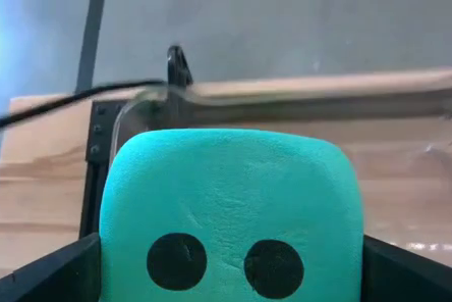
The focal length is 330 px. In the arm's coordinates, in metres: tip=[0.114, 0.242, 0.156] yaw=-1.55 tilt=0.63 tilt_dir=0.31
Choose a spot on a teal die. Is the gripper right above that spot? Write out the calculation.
Teal die: at (224, 235)
Spot straight below the gripper: (227, 244)
Gap right in the image ≈ 0.001 m
Gap up in the image ≈ 0.001 m
Image right, in the arm's axes = (cos(yaw), sin(yaw)) = (cos(-1.55), sin(-1.55)) = (0.021, -1.000)
Image up, in the arm's axes = (-sin(yaw), cos(yaw)) = (1.000, 0.021)
Move = gap right * image right + gap up * image up = 0.001 * (0.021, -1.000) + 0.001 * (1.000, 0.021) = (0.001, -0.001) m
Target = tip + move = (0.114, 0.242) + (0.001, -0.001) = (0.115, 0.241) m
Length of the move = sqrt(0.001^2 + (-0.001)^2) = 0.001 m
Lined up (within 0.02 m)? 0.001 < 0.02, so yes
